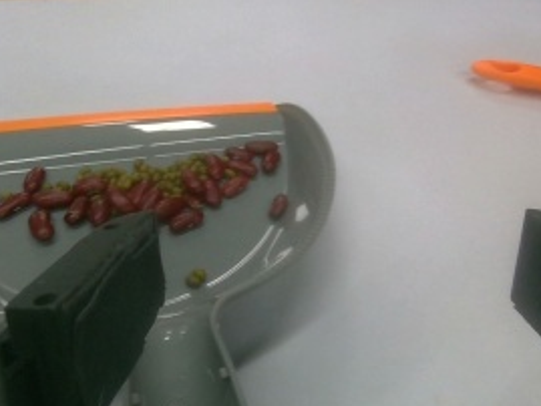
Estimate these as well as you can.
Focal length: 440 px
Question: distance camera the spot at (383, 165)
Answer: The depth is 9.5 in.

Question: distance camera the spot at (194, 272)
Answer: The depth is 6.9 in.

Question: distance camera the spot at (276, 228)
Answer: The depth is 7.6 in.

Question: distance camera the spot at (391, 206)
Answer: The depth is 8.6 in.

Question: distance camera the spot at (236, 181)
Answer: The depth is 8.0 in.

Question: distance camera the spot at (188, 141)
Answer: The depth is 8.5 in.

